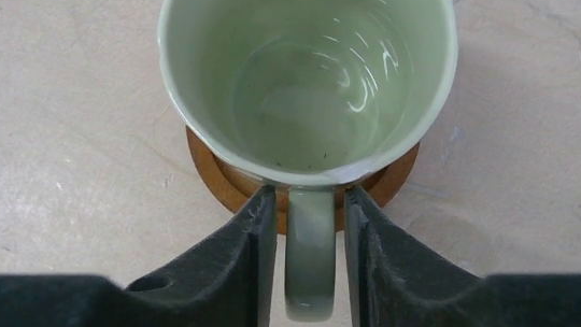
- What's the sideways correction so the jaws line up with the orange-brown coaster seen at column 231, row 186?
- left 3.6cm
- How far away along the pointing direction is the pale green cup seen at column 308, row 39 from the gripper fingertips?
- 7.1cm
- Still short of the orange-brown coaster seen at column 231, row 186 after the jaws advance 9cm straight ahead? Answer yes or no.
- no
